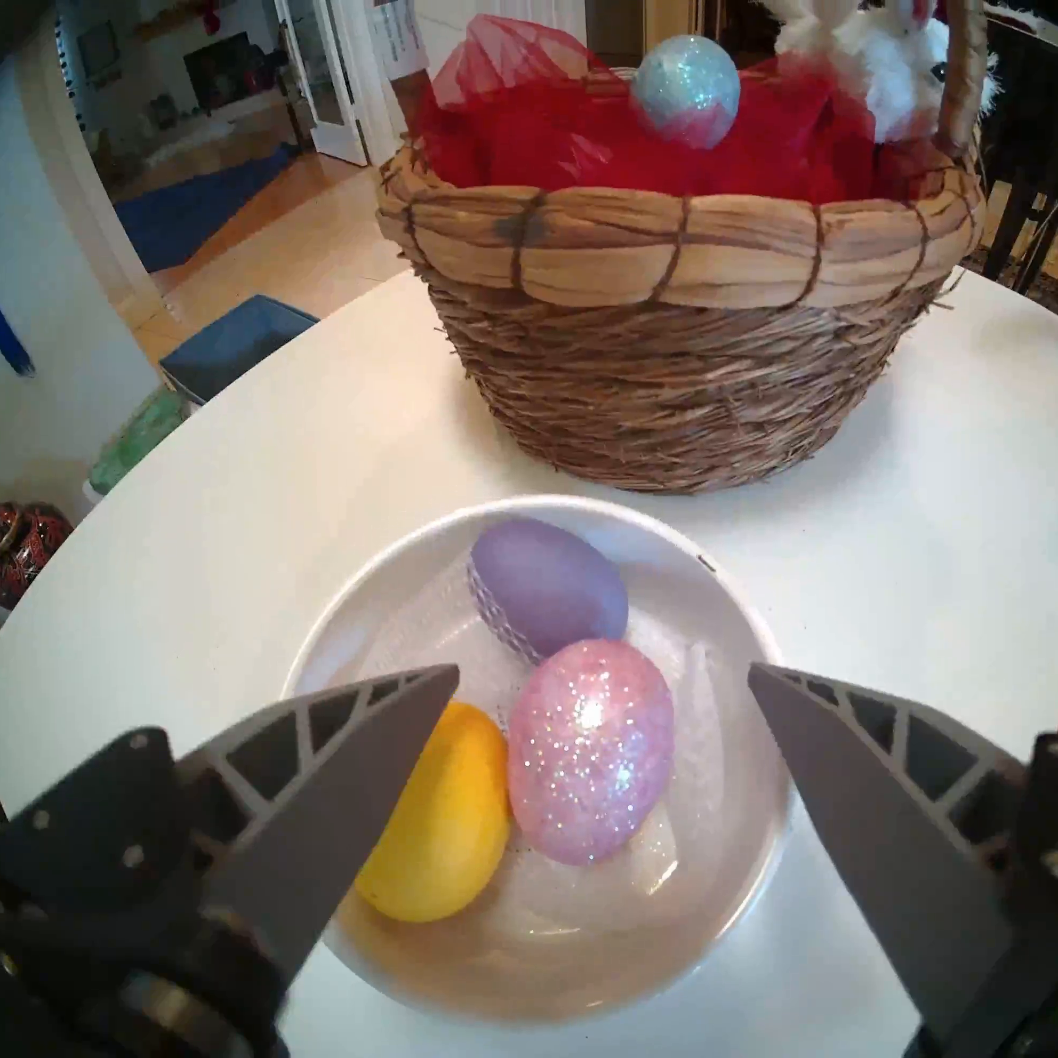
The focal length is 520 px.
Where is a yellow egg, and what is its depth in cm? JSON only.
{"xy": [439, 820], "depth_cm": 11.4}
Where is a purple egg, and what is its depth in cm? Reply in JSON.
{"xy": [548, 580], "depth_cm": 15.1}
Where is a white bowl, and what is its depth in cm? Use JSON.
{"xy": [696, 951], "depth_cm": 9.8}
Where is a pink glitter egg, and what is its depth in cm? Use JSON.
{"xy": [591, 751], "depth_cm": 11.9}
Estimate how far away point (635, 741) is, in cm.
12.1
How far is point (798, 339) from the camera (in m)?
0.15
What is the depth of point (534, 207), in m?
0.13
